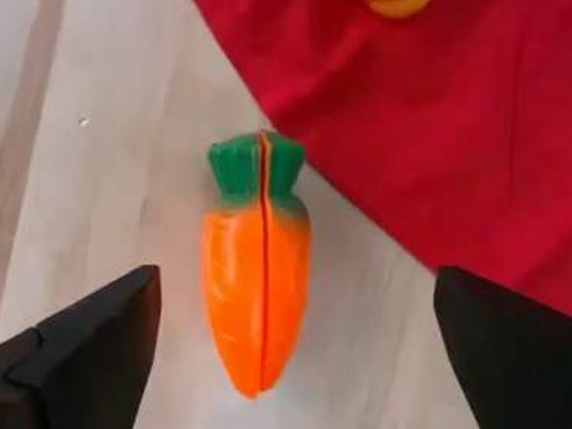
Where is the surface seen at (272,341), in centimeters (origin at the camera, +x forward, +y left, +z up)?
(16.2, 0.5, -4.2)

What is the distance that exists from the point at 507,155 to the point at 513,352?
0.438 ft

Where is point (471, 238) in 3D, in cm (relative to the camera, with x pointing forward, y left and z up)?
(20.0, -7.4, -1.0)

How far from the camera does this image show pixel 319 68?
17.9 centimetres

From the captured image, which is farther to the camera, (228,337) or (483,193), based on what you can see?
(483,193)

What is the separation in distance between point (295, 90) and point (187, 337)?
105 millimetres

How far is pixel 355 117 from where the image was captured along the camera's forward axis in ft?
0.616

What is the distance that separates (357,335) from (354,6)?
12.7 cm

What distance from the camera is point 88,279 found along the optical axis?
0.621 ft

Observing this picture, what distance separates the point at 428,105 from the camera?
19.1 cm

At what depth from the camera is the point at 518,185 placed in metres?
0.199

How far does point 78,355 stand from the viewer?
6.6 centimetres

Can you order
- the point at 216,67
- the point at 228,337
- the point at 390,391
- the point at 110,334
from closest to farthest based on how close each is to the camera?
the point at 110,334 < the point at 228,337 < the point at 216,67 < the point at 390,391

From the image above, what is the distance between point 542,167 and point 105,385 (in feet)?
0.607

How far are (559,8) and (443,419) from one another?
0.556 ft

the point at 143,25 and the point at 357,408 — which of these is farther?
the point at 357,408

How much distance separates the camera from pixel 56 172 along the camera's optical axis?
0.184m

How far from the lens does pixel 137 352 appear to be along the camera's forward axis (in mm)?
89

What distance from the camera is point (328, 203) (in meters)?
0.195

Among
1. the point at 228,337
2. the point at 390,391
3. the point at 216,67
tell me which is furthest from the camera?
the point at 390,391

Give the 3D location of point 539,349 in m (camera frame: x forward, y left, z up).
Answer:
(0.075, -0.038, -0.020)

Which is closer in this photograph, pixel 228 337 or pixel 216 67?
pixel 228 337

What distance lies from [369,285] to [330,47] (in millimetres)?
94
